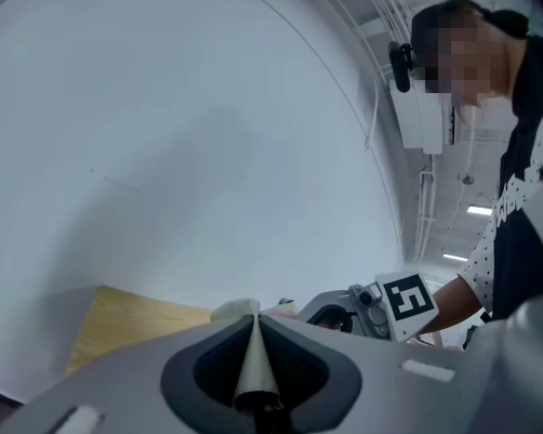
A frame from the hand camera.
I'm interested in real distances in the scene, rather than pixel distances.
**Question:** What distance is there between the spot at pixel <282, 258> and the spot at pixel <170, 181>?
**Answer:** Just about 49.1 centimetres.

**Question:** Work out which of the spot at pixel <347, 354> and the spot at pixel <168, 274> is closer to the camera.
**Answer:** That's the spot at pixel <347, 354>.

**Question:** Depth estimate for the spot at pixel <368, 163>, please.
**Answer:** The camera is 123.8 centimetres from the spot at pixel <368, 163>.

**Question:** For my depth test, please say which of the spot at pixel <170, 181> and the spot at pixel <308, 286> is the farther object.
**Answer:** The spot at pixel <308, 286> is the farther one.

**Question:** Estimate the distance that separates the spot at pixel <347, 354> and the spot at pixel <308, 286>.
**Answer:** ~82.7 centimetres

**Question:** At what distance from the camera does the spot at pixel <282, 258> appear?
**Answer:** Roughly 65.2 centimetres from the viewpoint.

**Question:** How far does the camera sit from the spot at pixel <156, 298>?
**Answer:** Approximately 35.0 centimetres.

